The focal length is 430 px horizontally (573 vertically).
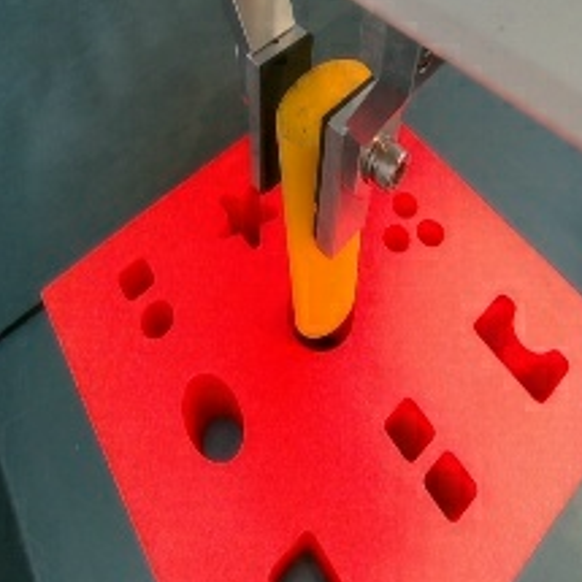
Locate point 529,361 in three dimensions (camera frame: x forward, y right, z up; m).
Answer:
(0.220, 0.122, -0.027)

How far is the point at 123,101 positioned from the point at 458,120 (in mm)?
264

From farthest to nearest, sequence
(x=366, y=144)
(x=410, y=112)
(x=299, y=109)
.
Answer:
(x=410, y=112)
(x=299, y=109)
(x=366, y=144)

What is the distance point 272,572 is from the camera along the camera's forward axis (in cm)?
18.2

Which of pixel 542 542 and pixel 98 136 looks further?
pixel 98 136

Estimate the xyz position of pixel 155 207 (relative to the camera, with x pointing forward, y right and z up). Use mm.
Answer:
(258, -83, 39)

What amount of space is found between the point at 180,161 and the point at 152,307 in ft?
0.380

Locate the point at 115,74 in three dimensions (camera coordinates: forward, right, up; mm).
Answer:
(286, -121, 112)

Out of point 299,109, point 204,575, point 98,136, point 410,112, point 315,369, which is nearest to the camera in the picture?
point 299,109

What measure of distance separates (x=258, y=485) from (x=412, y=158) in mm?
176

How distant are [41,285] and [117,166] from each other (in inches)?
3.16

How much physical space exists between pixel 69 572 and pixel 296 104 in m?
0.217

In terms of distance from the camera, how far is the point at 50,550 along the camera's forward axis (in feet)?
0.744

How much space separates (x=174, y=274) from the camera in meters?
0.238

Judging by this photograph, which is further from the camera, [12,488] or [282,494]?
[12,488]

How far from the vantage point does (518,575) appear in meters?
0.221

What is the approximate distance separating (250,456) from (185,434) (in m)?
0.033

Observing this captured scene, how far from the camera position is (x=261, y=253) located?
24.2 cm

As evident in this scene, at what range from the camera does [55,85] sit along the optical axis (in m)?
0.271

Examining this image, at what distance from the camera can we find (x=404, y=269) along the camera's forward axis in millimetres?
236

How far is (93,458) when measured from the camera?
0.246 m

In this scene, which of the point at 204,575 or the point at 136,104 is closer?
the point at 204,575

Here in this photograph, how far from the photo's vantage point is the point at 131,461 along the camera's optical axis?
0.647ft
